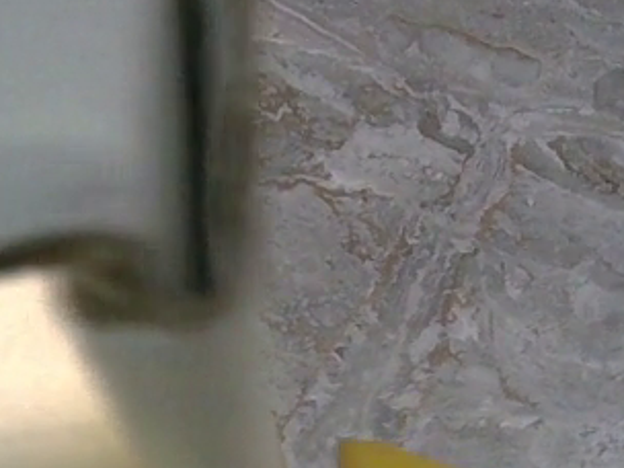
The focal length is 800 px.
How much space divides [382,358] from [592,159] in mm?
122

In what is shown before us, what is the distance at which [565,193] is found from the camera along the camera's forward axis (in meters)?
0.329

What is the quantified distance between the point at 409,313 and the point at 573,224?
7.8 cm

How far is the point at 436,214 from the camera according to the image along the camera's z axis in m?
0.321

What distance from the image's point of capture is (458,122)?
0.331m

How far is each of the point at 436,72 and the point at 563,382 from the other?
0.134m

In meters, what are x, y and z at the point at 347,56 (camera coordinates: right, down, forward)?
(0.015, -0.075, 0.333)

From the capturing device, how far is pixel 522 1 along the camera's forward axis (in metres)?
0.348

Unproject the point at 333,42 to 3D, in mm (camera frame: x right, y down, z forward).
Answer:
(9, -81, 334)

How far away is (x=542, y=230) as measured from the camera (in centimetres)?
32.4

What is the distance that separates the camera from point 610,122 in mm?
338

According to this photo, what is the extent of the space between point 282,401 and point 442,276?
7.8 cm

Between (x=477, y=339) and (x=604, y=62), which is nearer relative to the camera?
(x=477, y=339)

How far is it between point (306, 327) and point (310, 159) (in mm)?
67

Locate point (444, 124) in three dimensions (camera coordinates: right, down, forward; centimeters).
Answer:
(5.4, -4.6, 33.0)

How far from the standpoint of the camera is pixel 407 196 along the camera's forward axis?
1.055ft

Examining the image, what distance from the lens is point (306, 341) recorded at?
30.5 centimetres

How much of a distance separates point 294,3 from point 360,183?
0.276 ft

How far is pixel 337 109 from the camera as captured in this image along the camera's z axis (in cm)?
32.7

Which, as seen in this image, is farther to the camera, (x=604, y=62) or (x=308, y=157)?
(x=604, y=62)
